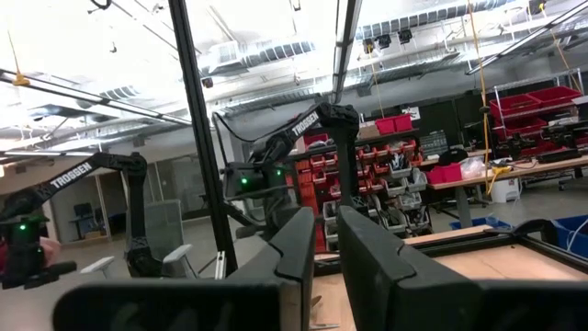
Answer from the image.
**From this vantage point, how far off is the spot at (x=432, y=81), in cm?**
around 442.5cm

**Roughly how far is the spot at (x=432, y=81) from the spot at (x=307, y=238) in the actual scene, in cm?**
around 498.0cm

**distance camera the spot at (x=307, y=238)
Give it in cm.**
around 7.8cm

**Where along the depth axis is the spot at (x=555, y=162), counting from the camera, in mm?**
around 2086mm

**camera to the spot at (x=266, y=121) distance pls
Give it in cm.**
around 463.5cm

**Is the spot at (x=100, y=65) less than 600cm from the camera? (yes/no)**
yes

